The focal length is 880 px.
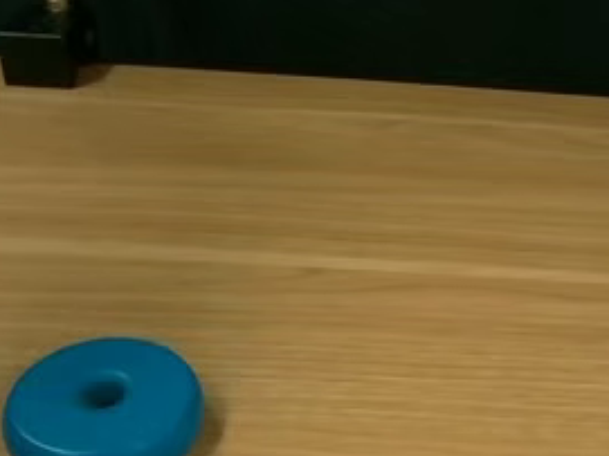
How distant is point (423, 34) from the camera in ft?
2.32

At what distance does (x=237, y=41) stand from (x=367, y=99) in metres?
0.19

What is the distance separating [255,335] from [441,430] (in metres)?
0.09

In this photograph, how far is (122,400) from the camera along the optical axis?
12.53 inches

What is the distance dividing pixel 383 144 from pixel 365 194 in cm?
6.4

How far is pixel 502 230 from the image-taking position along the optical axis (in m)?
0.45

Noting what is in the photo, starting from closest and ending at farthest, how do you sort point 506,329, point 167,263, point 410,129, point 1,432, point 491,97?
point 1,432 < point 506,329 < point 167,263 < point 410,129 < point 491,97

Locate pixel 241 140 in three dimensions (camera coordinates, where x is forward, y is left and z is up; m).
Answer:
(0.533, 0.036, 0.051)

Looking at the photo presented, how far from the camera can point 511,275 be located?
410 millimetres

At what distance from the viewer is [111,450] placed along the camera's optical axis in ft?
0.95

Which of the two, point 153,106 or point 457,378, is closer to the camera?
point 457,378

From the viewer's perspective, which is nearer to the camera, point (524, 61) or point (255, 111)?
point (255, 111)

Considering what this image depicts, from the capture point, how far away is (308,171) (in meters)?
0.50

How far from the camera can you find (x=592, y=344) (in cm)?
36.5

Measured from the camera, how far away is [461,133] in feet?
1.80

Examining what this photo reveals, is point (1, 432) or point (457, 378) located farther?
point (457, 378)

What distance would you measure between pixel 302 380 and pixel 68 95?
0.32 metres

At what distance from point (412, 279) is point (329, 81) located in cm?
24.2

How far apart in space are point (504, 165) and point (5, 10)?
0.45 m

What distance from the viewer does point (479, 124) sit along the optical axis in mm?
558

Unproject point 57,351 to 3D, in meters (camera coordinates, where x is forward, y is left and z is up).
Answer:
(0.332, 0.091, -0.046)

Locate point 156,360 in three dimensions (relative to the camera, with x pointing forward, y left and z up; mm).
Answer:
(327, 54, -49)

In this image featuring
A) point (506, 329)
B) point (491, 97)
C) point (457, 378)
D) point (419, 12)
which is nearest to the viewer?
point (457, 378)
